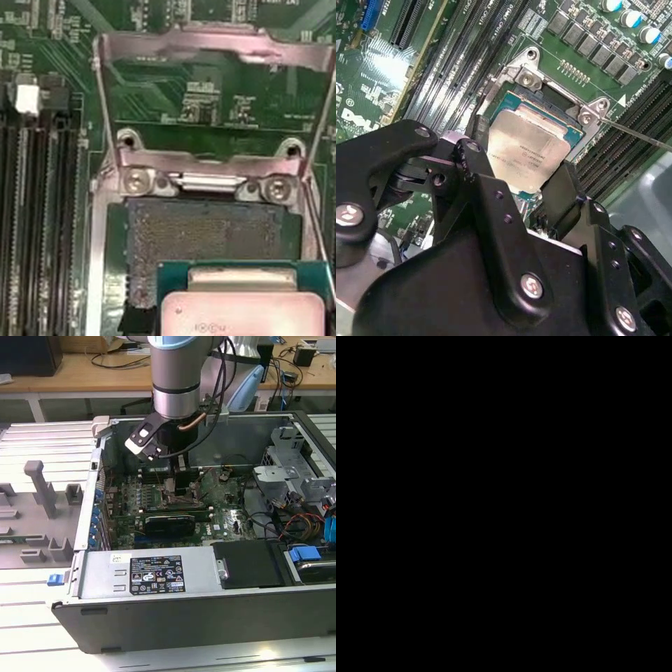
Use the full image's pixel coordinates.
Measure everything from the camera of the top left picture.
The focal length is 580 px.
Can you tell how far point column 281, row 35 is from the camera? approximately 7.7 in
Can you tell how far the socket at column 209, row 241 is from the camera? approximately 7.7 in
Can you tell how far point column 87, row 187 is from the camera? approximately 7.9 in
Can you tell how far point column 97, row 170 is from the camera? approximately 7.9 in
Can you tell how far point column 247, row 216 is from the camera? approximately 7.7 in
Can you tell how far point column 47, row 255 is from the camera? approximately 8.0 in
